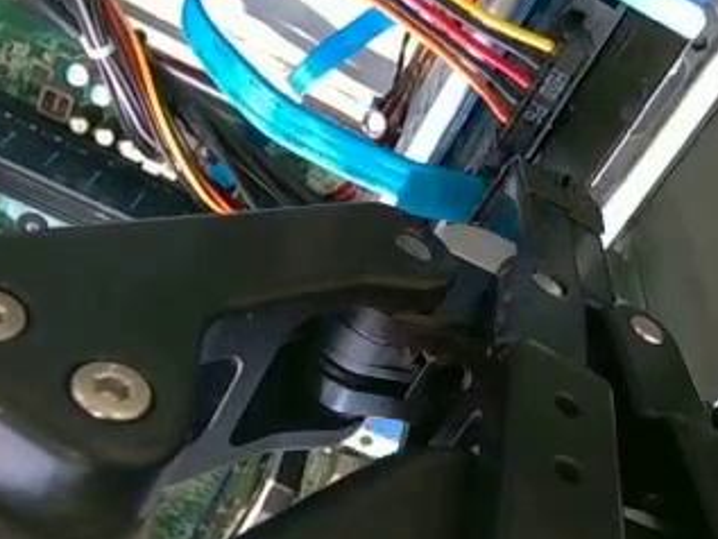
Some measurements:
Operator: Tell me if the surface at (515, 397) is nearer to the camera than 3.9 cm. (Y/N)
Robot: N
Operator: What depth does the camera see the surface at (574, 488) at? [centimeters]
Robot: 8.2 cm
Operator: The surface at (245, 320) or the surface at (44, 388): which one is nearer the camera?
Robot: The surface at (44, 388)
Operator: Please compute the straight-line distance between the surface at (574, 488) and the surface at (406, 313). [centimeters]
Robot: 3.7 cm
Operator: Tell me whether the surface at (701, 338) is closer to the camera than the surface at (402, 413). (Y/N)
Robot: N
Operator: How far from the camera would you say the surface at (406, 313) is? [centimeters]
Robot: 11.3 cm
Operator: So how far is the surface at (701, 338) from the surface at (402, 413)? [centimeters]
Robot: 15.6 cm
